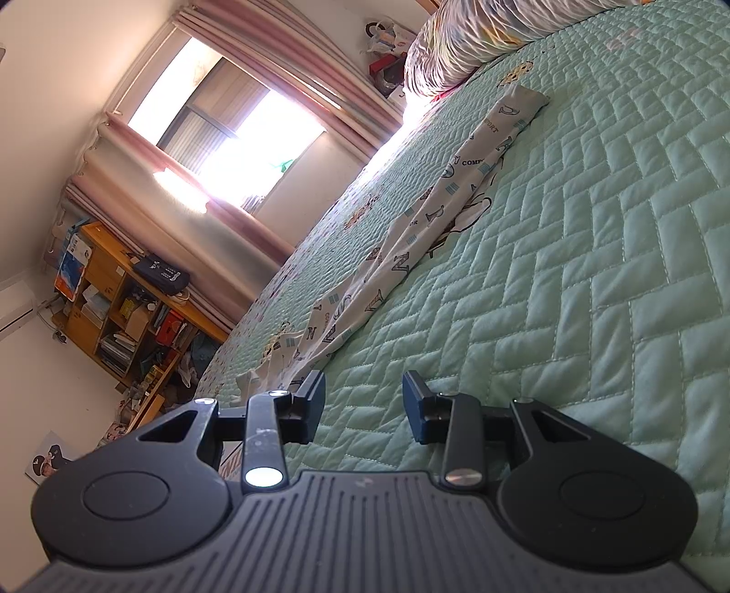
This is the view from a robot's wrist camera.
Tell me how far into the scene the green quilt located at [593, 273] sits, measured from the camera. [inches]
4.4
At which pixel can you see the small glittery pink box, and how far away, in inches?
No small glittery pink box visible
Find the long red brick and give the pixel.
No long red brick in this image
